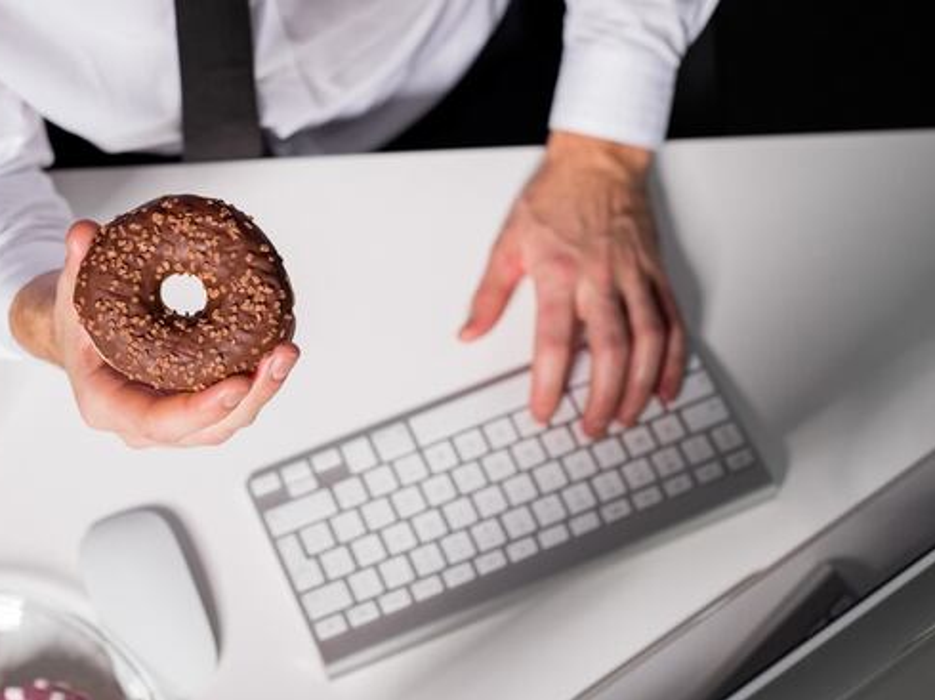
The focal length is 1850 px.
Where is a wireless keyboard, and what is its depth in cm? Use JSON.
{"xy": [485, 502], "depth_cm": 104.7}
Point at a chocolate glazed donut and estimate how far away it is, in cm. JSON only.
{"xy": [191, 254], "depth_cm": 84.8}
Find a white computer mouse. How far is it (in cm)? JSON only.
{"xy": [151, 597], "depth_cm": 102.5}
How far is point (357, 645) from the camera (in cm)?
102.4
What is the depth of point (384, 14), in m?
1.128
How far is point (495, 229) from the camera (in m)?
1.117
